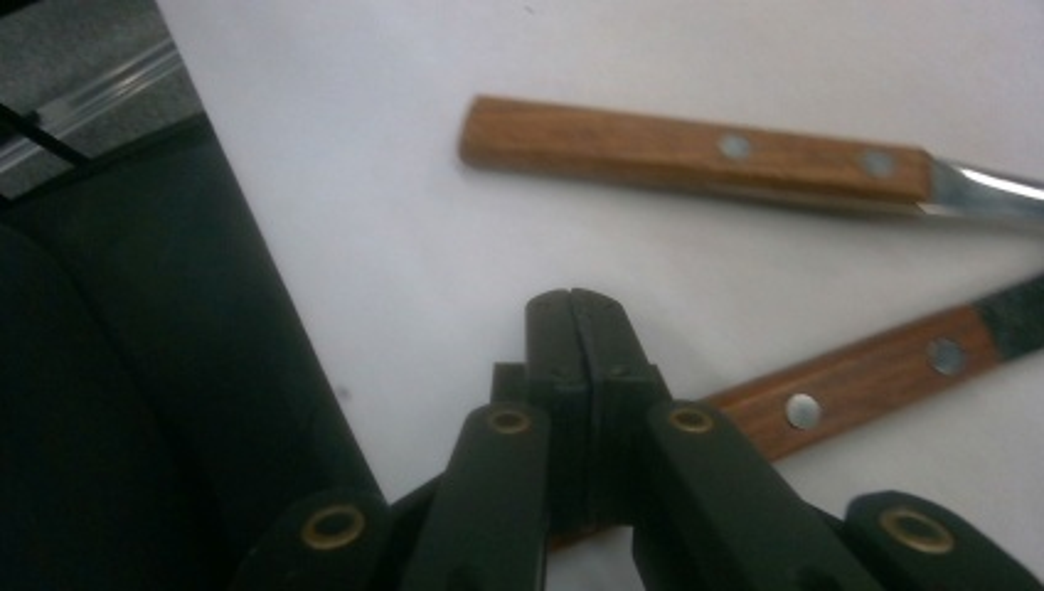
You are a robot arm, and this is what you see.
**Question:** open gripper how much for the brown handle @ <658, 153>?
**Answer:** About 1.4 cm

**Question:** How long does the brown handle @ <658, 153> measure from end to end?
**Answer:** About 9.5 cm

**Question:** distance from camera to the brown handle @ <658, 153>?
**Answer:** About 11.4 cm

